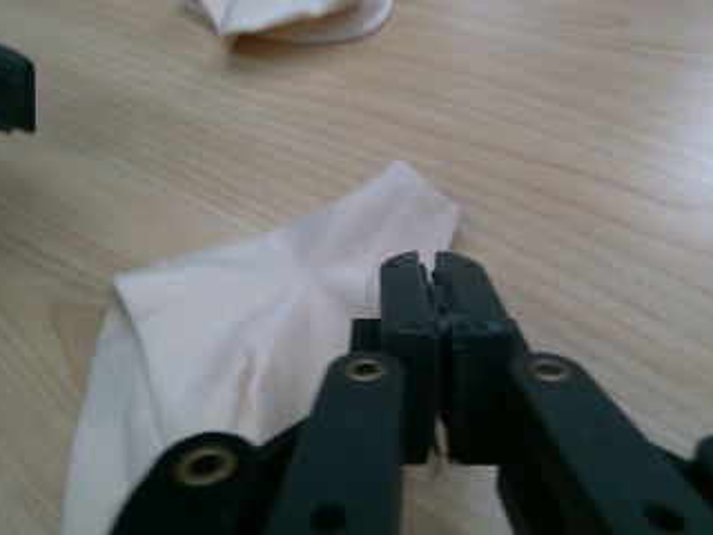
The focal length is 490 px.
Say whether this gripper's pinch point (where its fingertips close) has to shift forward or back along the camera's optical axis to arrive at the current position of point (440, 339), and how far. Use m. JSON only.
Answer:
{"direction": "back", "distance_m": 0.034}

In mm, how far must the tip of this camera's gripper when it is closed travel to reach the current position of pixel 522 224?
53

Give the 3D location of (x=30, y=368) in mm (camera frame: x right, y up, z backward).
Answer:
(-89, -28, -139)

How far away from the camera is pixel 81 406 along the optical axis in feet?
0.43

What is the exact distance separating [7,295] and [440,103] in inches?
6.20

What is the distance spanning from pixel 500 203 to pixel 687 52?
0.11 metres

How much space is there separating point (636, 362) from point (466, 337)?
0.07 m

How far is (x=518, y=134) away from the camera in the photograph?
0.17 m

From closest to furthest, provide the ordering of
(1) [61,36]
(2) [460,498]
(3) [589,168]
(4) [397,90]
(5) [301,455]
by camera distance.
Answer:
(5) [301,455] → (2) [460,498] → (3) [589,168] → (4) [397,90] → (1) [61,36]

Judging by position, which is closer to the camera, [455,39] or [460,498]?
[460,498]

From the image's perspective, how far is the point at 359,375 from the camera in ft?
0.23

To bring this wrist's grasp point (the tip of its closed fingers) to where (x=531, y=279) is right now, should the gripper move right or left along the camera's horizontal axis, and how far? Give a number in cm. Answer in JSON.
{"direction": "right", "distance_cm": 3.3}

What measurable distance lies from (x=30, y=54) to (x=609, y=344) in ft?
0.88

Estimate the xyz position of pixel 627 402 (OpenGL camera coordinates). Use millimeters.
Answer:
(66, -33, -113)

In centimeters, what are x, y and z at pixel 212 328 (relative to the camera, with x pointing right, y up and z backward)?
(-2.9, -1.3, -10.1)

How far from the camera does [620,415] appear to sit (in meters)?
0.06

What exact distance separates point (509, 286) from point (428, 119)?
7.6 cm

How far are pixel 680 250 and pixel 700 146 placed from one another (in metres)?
0.05

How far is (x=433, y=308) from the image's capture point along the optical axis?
8.3cm

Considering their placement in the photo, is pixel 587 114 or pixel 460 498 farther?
pixel 587 114

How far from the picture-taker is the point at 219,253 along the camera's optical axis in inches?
5.11

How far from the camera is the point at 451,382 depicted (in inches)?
3.00

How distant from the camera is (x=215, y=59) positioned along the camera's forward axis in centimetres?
21.5

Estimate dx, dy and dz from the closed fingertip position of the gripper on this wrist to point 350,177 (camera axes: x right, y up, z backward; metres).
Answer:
(-0.018, 0.037, -0.054)

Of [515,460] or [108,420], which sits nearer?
[515,460]

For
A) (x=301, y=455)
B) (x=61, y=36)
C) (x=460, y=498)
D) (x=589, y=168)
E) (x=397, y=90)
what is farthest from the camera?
(x=61, y=36)

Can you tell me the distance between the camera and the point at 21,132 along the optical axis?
199mm
